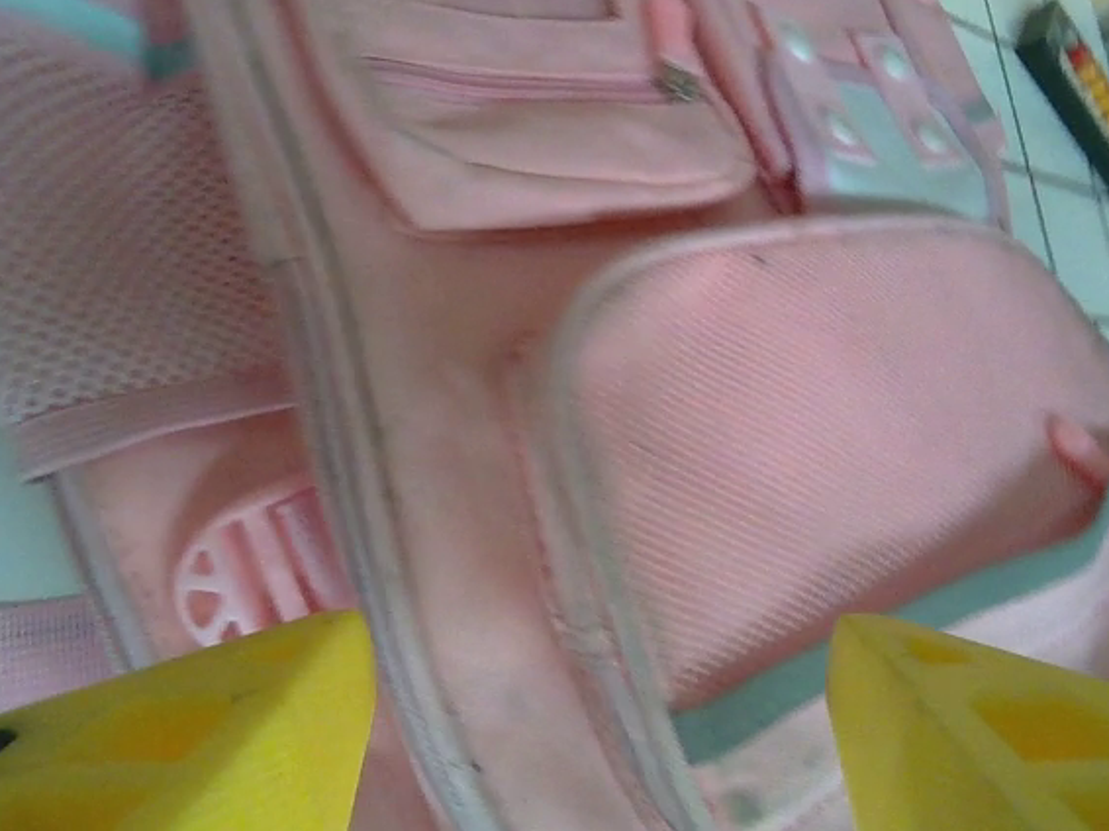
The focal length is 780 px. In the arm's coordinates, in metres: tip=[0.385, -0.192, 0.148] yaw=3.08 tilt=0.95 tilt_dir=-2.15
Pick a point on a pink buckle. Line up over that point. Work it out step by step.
Pink buckle: at (257, 569)
Spot straight below the gripper: (409, 643)
Gap right in the image ≈ -0.021 m
Gap up in the image ≈ 0.014 m
Image right, in the arm's axes = (cos(yaw), sin(yaw)) = (cos(3.08), sin(3.08)) = (-0.998, 0.062)
Image up, in the arm's axes = (-sin(yaw), cos(yaw)) = (-0.062, -0.998)
Move = gap right · image right + gap up · image up = -0.021 · (-0.998, 0.062) + 0.014 · (-0.062, -0.998) = (0.020, -0.015) m
New position = tip + move = (0.385, -0.192) + (0.020, -0.015) = (0.405, -0.207) m
Distance to move = √(0.020² + (-0.015)²) = 0.025 m
Lined up before moving (within 0.02 m)? 0.025 ≥ 0.02, so no
